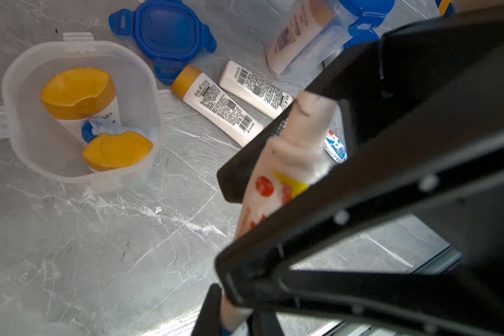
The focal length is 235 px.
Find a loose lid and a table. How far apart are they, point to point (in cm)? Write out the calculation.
Loose lid: at (164, 29), depth ≈ 29.2 cm
Table: at (37, 266), depth ≈ 21.8 cm
Offset in the image plane ≈ 26.2 cm
Depth offset = 29.2 - 21.8 = 7.4 cm
Total distance = √(offset in the image plane² + depth offset²) = √(26.2² + 7.4²) = 27.2 cm
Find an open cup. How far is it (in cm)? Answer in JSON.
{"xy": [8, 102], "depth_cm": 12.3}
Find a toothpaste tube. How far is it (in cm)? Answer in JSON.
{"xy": [273, 182], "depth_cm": 7.3}
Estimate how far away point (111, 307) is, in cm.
23.3
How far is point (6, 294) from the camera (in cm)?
20.7
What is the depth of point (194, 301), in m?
0.259
